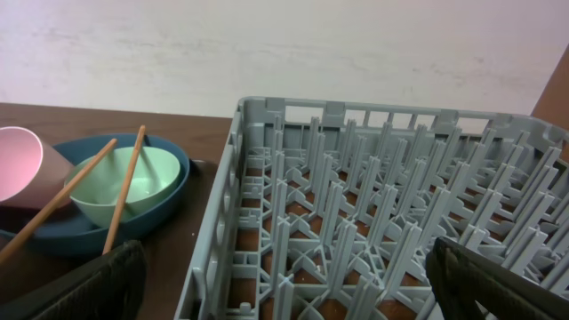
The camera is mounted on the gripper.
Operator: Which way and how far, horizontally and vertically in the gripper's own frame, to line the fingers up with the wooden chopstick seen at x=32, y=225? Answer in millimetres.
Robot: 212mm left / 80mm down.
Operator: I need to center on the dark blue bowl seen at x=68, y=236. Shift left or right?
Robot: Left.
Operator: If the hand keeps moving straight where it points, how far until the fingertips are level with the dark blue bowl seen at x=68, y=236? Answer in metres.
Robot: About 0.124m.
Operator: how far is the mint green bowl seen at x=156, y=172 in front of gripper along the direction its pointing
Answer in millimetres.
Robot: About 262mm.
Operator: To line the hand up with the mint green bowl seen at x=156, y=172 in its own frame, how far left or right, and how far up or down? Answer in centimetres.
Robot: 16.5cm left / 10.1cm down.
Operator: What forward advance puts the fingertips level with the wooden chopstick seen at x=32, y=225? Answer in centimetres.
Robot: About 12.3cm.
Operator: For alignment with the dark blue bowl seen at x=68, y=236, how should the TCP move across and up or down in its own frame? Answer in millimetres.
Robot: 187mm left / 94mm down.
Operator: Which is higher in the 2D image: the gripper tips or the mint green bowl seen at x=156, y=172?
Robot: The mint green bowl seen at x=156, y=172.
